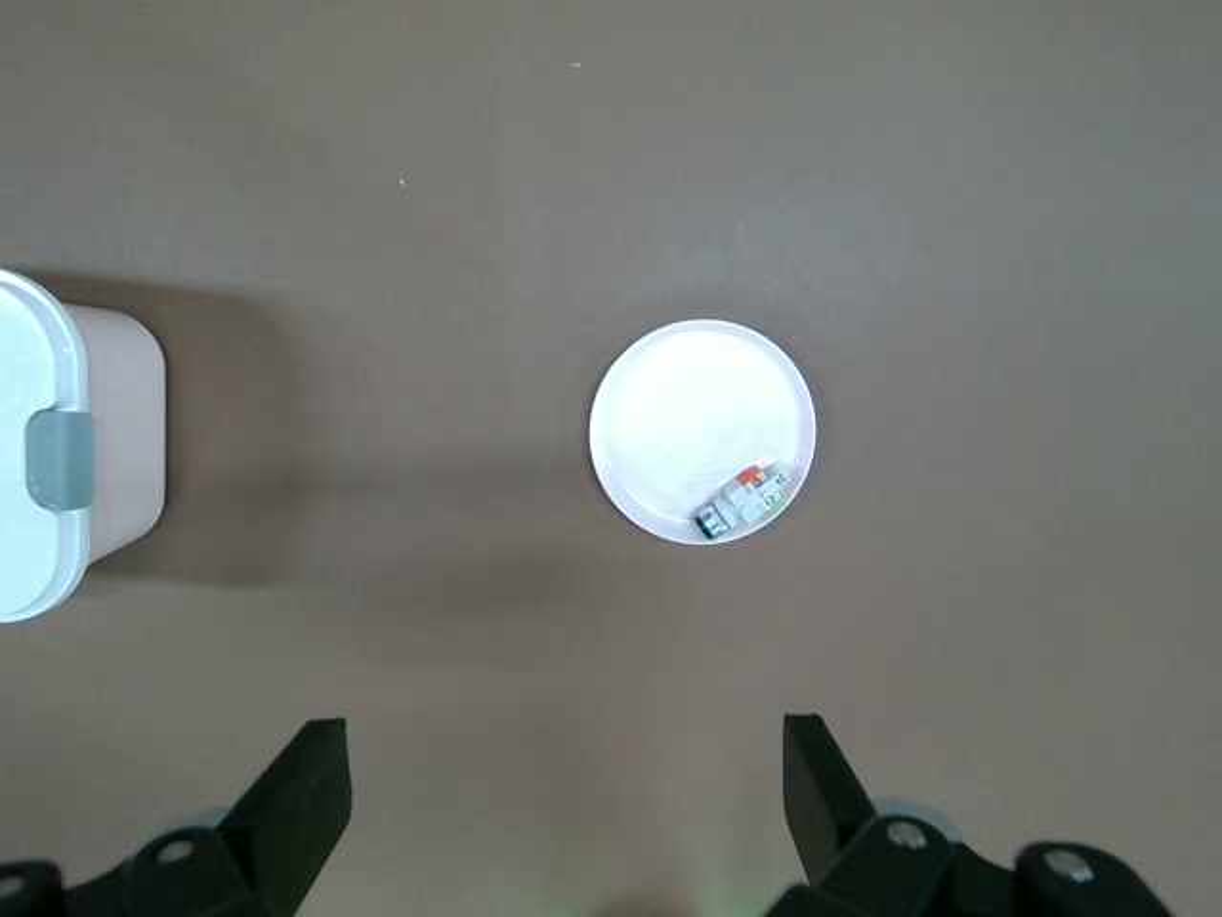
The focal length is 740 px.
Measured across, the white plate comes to 18.4 cm.
